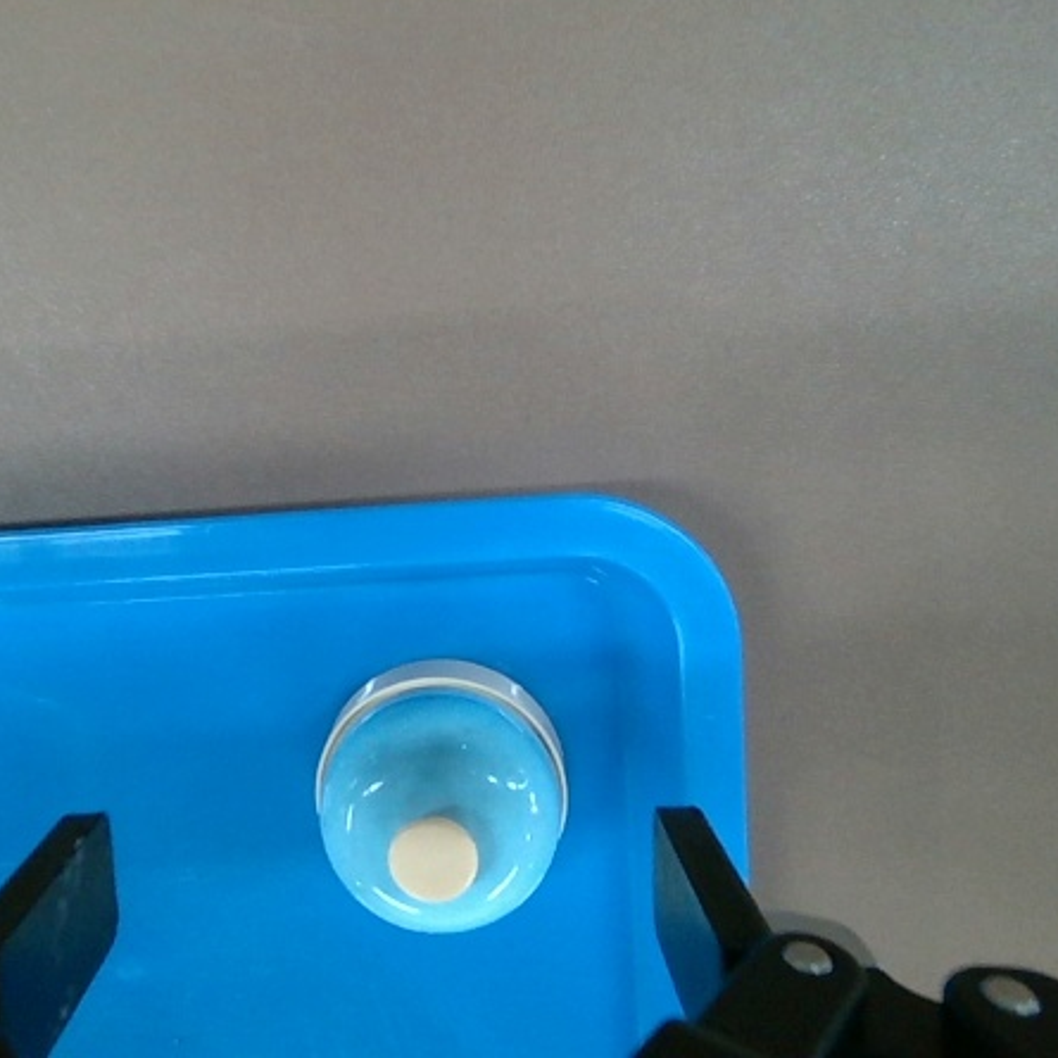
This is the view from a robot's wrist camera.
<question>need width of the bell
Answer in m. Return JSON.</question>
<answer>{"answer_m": 0.060}</answer>
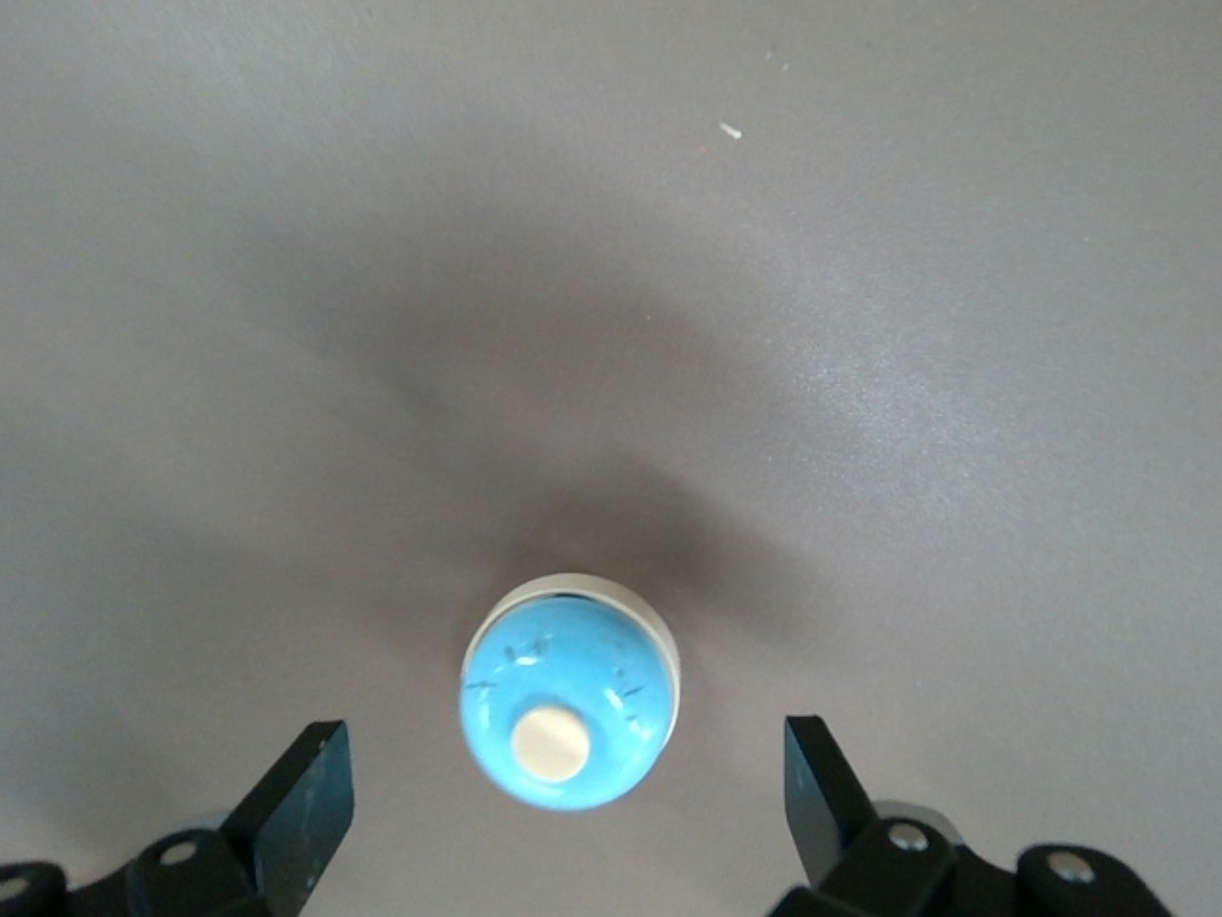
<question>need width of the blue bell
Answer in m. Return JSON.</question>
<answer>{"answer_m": 0.061}</answer>
